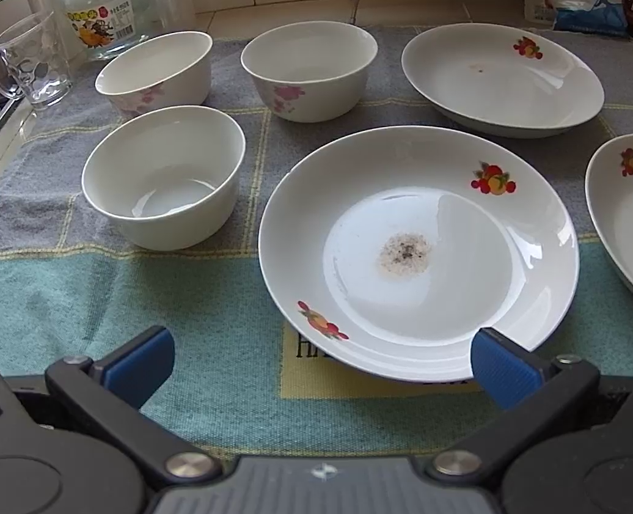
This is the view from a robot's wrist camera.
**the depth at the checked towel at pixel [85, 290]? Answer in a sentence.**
The checked towel at pixel [85, 290] appears at a camera distance of 27.6 cm.

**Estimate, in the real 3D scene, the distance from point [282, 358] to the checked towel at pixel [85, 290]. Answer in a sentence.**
Point [282, 358] and the checked towel at pixel [85, 290] sit about 14.3 cm from each other.

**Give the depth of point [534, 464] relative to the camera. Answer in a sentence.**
Point [534, 464] sits 5.9 cm from the camera.

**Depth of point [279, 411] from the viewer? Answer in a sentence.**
From the lens, point [279, 411] is about 22.4 cm away.

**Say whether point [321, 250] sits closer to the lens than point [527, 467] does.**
Nope

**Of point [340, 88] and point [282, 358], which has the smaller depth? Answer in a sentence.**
Measured from the camera, the closer of point [340, 88] and point [282, 358] is point [282, 358].

